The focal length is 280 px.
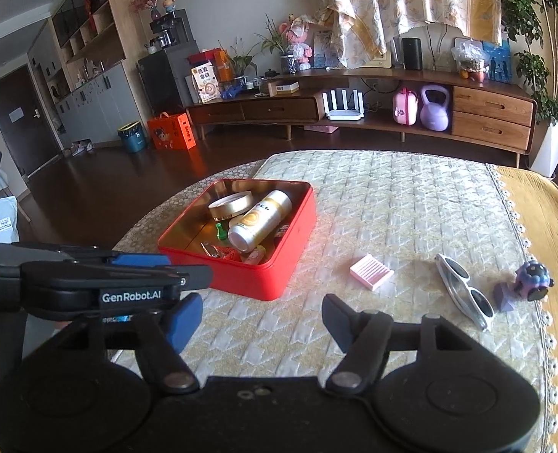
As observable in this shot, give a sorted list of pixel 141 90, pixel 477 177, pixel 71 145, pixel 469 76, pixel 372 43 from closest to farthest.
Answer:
pixel 477 177 < pixel 469 76 < pixel 372 43 < pixel 141 90 < pixel 71 145

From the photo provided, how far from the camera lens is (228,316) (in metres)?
0.33

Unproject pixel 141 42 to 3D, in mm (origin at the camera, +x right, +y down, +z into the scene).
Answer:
(-1340, -1852, 2148)

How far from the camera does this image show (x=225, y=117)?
6.650 feet

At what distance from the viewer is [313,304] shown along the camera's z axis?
0.33 metres

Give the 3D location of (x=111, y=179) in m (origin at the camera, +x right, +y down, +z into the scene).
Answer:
(-1.472, -0.423, 2.182)

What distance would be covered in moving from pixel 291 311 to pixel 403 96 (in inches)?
59.32

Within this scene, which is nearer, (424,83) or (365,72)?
(424,83)

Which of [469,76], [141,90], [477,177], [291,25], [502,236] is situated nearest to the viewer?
[502,236]

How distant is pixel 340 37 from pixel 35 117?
5.18 metres

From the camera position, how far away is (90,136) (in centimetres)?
325.6

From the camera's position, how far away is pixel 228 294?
0.36m

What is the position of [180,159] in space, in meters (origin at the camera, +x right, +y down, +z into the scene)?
(-0.771, -0.531, 2.105)

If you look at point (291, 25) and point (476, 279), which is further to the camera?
point (291, 25)

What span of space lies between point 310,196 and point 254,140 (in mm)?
1774

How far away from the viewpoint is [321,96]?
165.6 cm

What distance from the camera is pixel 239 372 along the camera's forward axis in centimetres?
26.9

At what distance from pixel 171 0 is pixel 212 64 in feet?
2.52

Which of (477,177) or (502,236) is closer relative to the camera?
(502,236)

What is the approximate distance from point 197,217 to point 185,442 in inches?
17.30

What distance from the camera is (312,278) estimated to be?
358 mm

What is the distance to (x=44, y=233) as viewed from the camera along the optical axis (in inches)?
69.27

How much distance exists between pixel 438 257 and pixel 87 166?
3.66 m
